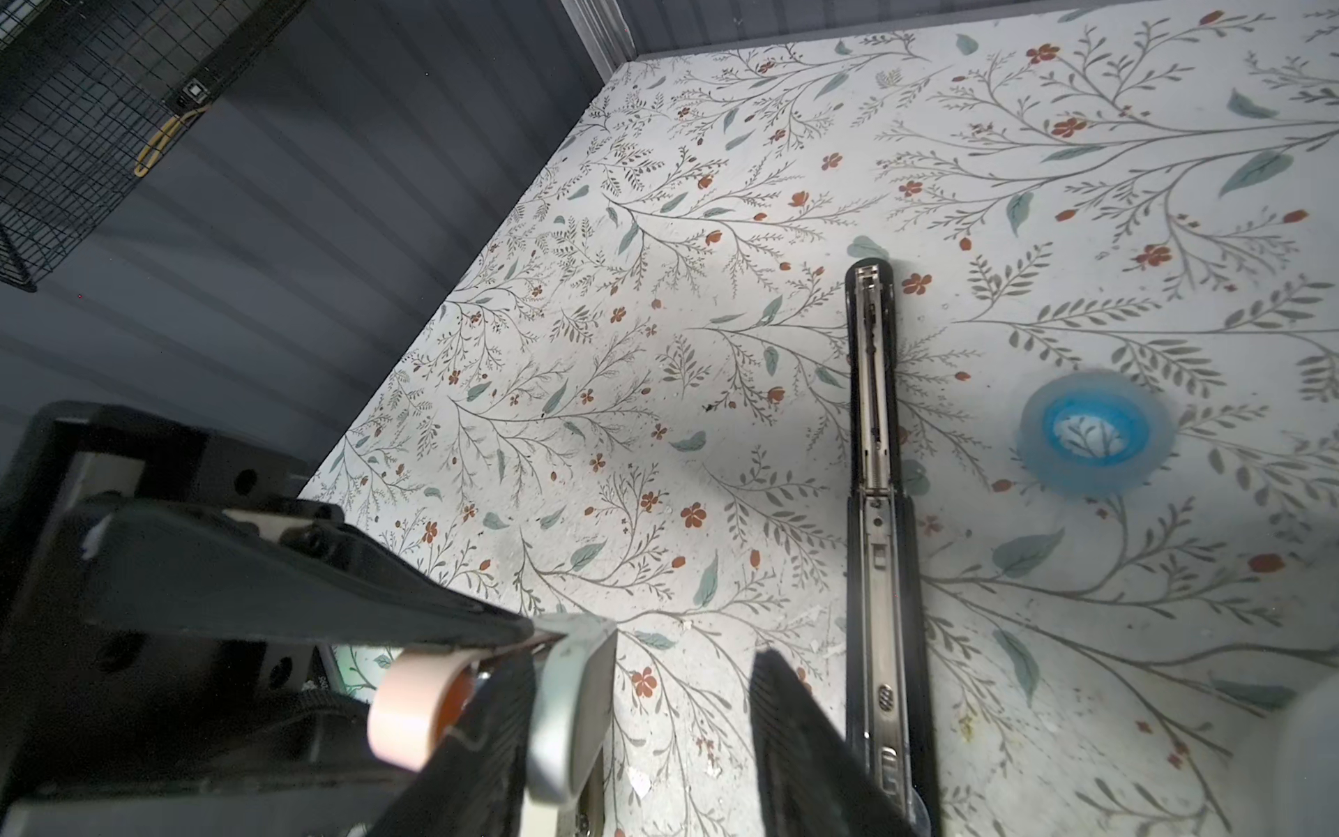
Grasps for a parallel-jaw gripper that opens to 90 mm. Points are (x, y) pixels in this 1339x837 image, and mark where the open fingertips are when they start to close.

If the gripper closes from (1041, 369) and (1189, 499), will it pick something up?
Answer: Yes

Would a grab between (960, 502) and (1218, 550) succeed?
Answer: No

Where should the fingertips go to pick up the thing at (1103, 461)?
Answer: [[998, 408], [1193, 480]]

